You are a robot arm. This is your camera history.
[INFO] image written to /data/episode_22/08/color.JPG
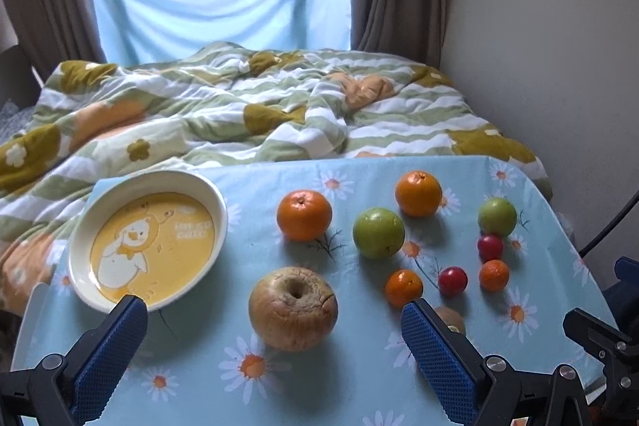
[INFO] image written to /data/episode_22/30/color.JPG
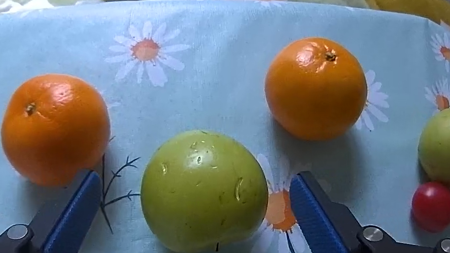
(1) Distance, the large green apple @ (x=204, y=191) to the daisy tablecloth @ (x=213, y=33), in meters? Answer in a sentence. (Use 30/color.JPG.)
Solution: Measured in 3D, the distance from the large green apple @ (x=204, y=191) to the daisy tablecloth @ (x=213, y=33) is 0.131 m.
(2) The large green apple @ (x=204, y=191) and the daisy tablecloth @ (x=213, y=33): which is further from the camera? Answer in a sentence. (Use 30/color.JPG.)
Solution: Comparing how far the large green apple @ (x=204, y=191) and the daisy tablecloth @ (x=213, y=33) are from the camera, the farther is the daisy tablecloth.
